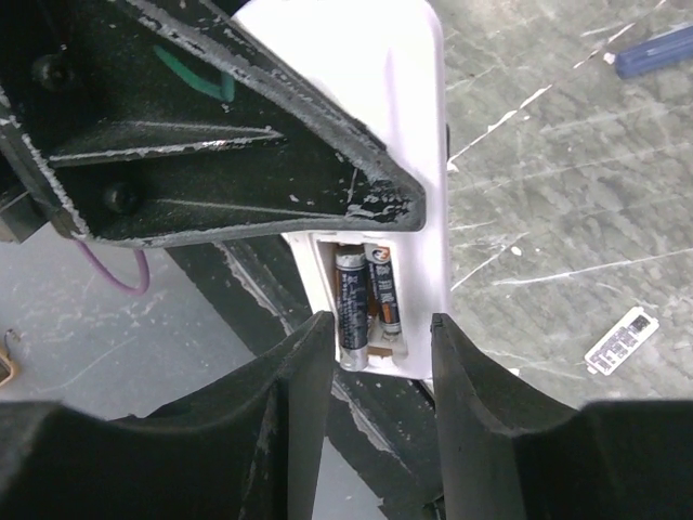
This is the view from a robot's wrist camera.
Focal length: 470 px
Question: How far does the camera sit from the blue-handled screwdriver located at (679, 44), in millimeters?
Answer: 256 mm

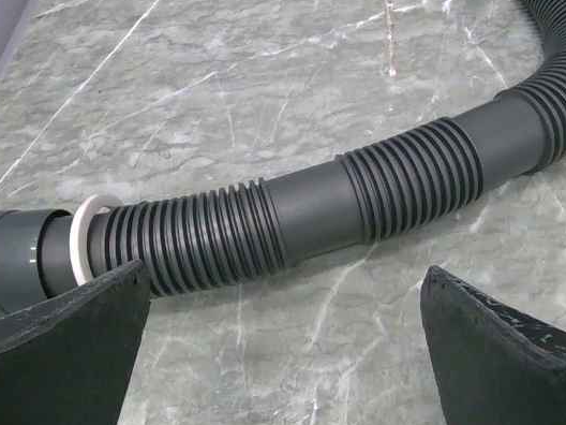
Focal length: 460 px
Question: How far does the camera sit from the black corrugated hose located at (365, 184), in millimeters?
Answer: 209 mm

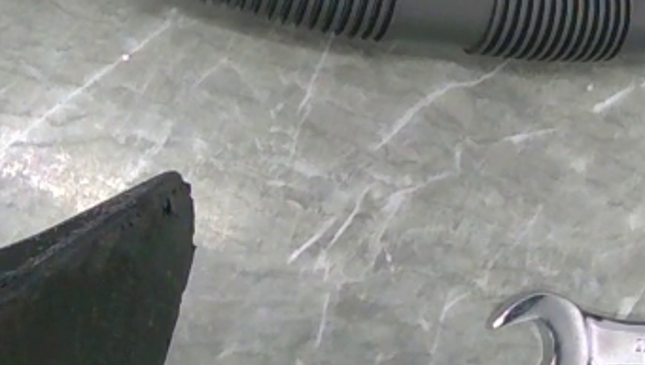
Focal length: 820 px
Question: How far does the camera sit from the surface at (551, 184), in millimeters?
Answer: 348 mm

